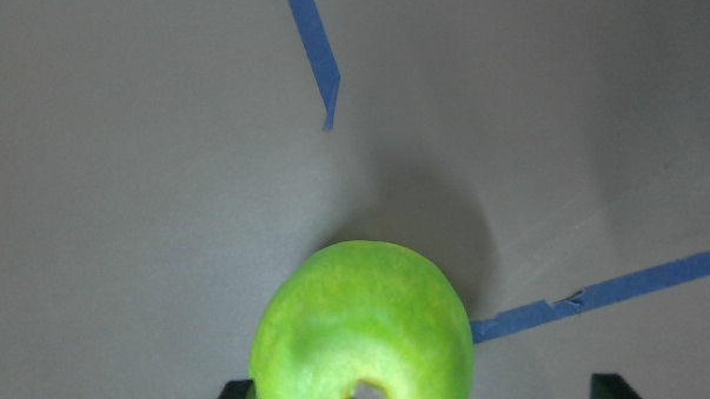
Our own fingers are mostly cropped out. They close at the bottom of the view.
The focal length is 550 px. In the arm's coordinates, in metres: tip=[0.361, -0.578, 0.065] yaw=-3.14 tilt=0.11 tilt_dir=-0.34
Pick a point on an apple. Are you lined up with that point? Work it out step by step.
Apple: pixel (363, 357)
Where the gripper would land: (420, 382)
Offset right in the picture ≈ -0.017 m
Offset up in the picture ≈ 0.008 m
Picture right, in the arm's axes = (cos(yaw), sin(yaw)) = (cos(-3.14), sin(-3.14)) = (-1.000, -0.002)
Picture up, in the arm's axes = (-sin(yaw), cos(yaw)) = (0.002, -1.000)
Move = offset right × picture right + offset up × picture up = -0.017 × (-1.000, -0.002) + 0.008 × (0.002, -1.000) = (0.017, -0.008) m
New position = tip + move = (0.361, -0.578) + (0.017, -0.008) = (0.378, -0.586) m
Distance to move = √(0.017² + (-0.008)²) = 0.019 m
Lined up (within 0.02 m)? 0.019 < 0.02, so yes
